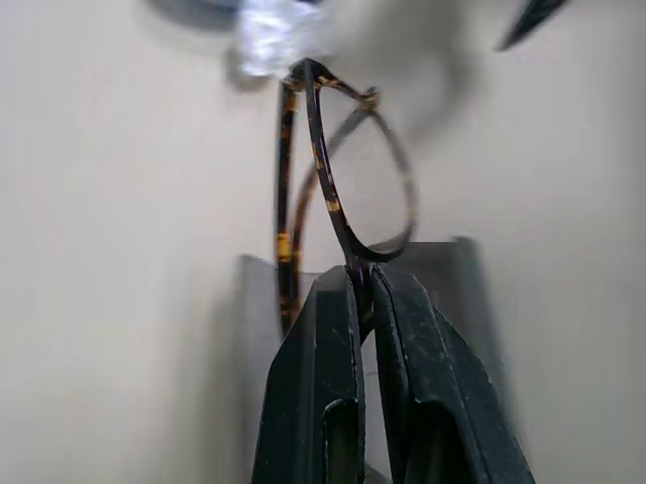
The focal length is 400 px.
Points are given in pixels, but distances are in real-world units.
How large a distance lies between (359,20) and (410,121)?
9.8 cm

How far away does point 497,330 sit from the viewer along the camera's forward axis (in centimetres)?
19.0

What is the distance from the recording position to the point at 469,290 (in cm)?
19.8

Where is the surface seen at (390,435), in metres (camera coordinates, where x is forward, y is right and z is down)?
(0.069, 0.012, 0.033)

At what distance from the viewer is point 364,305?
9.3 cm

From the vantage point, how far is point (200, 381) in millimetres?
196

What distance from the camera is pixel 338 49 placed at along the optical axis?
27.1cm

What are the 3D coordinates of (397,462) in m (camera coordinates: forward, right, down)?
(0.066, 0.012, 0.037)

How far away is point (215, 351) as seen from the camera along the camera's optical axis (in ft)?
0.654

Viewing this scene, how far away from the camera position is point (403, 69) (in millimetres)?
257

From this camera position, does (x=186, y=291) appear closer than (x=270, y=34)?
Yes

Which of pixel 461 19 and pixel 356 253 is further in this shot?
pixel 461 19

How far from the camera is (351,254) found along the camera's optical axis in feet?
0.335

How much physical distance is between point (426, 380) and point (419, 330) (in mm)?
10

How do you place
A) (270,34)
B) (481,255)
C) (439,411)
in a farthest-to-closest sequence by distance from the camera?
(270,34) > (481,255) > (439,411)

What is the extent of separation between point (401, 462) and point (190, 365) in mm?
157

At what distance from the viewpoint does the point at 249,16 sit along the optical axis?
0.261 m

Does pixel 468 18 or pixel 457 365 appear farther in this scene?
pixel 468 18

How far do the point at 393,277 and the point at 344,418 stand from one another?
33 mm

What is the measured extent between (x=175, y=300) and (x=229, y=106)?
0.435ft

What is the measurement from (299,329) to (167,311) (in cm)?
16.2

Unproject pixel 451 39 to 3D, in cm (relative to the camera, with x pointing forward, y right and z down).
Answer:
(26.2, 8.5, -13.6)

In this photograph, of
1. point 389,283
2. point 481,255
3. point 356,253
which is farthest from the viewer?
point 481,255
